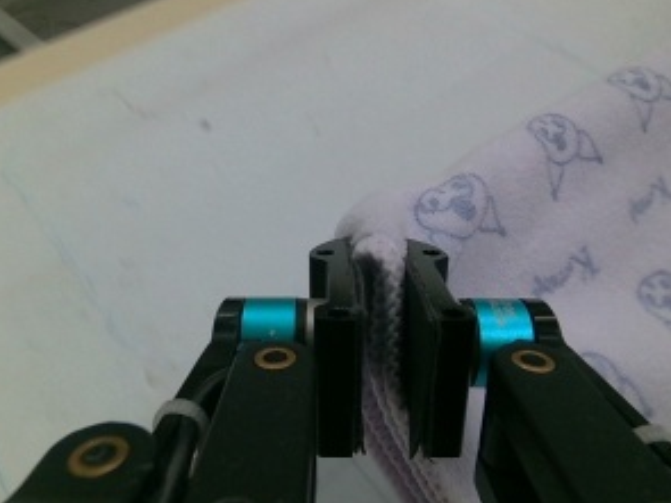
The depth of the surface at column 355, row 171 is 23 centimeters.
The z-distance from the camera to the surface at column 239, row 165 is 24 centimeters.
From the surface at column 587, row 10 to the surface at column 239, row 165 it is 24 centimeters.
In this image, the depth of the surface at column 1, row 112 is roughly 26 centimeters.
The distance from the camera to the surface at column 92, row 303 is 19 centimeters.
